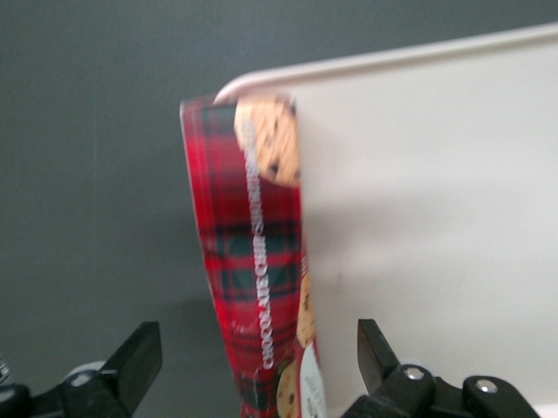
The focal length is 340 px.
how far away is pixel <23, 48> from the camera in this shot 19.1 cm.
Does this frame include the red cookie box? Yes.
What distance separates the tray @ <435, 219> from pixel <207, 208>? 14.2 cm.
